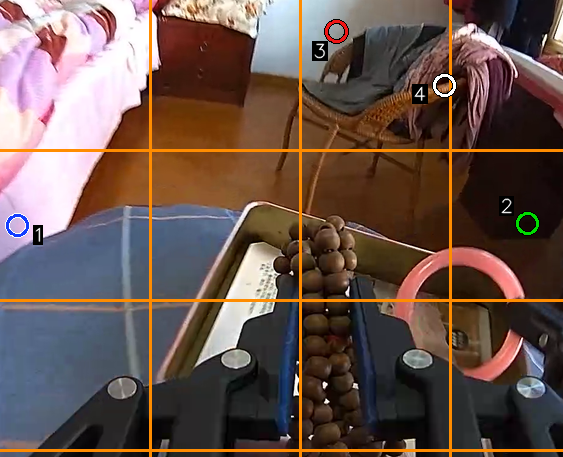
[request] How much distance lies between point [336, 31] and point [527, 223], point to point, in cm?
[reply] 162.7 cm.
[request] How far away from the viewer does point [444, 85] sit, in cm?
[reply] 87.5 cm.
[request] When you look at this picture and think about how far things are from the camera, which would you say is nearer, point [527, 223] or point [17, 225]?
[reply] Point [17, 225].
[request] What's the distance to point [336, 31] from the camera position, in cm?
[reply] 212.8 cm.
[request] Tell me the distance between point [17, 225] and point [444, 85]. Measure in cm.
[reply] 105.0 cm.
